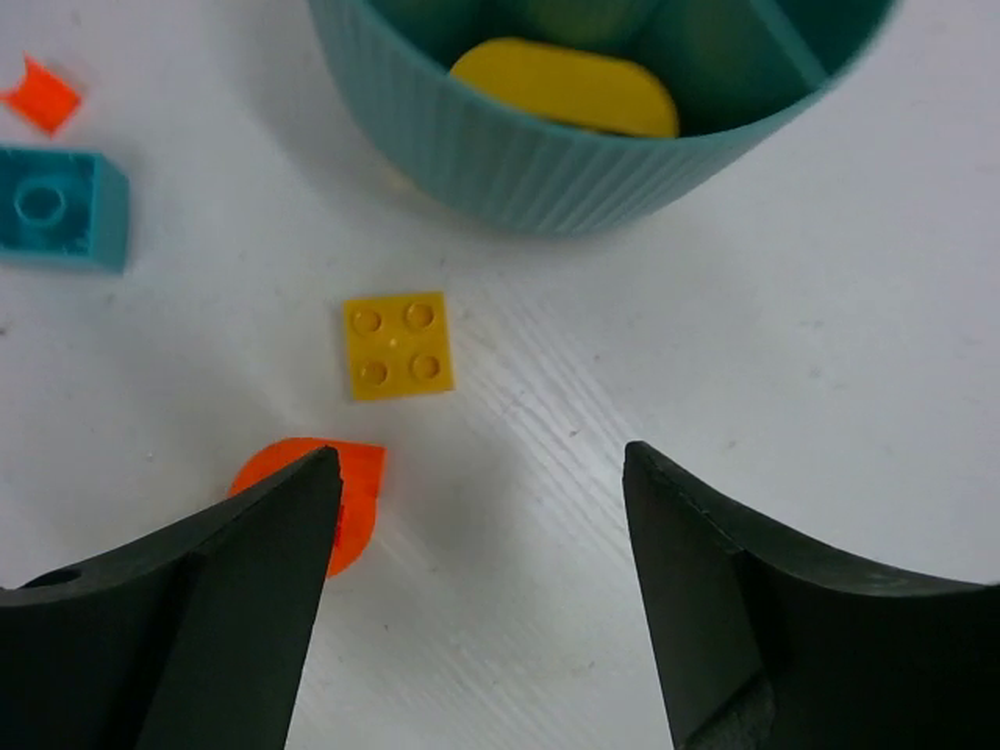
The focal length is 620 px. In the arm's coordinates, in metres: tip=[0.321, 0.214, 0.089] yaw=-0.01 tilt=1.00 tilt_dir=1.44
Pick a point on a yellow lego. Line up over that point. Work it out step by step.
Yellow lego: at (397, 335)
Where the gripper would land: (456, 457)
Error right in the picture ~ -0.020 m
Error up in the picture ~ 0.038 m
Picture right, in the arm's axes = (cos(yaw), sin(yaw)) = (cos(-0.01), sin(-0.01)) = (1.000, -0.010)
Picture up, in the arm's axes = (-sin(yaw), cos(yaw)) = (0.010, 1.000)
Move = error right * picture right + error up * picture up = -0.020 * (1.000, -0.010) + 0.038 * (0.010, 1.000) = (-0.020, 0.038) m
New position = tip + move = (0.321, 0.214) + (-0.020, 0.038) = (0.301, 0.252) m
Distance to move = sqrt((-0.020)**2 + 0.038**2) = 0.043 m
Lined up to begin with (within 0.02 m)? 0.043 >= 0.02, so no
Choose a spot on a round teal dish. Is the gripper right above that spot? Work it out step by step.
Round teal dish: at (741, 63)
Where the gripper would land: (456, 457)
Error right in the picture ~ 0.060 m
Error up in the picture ~ 0.095 m
Picture right, in the arm's axes = (cos(yaw), sin(yaw)) = (cos(-0.01), sin(-0.01)) = (1.000, -0.010)
Picture up, in the arm's axes = (-sin(yaw), cos(yaw)) = (0.010, 1.000)
Move = error right * picture right + error up * picture up = 0.060 * (1.000, -0.010) + 0.095 * (0.010, 1.000) = (0.061, 0.094) m
New position = tip + move = (0.321, 0.214) + (0.061, 0.094) = (0.382, 0.308) m
Distance to move = sqrt(0.061**2 + 0.094**2) = 0.112 m
Lined up (within 0.02 m)? 0.112 >= 0.02, so no
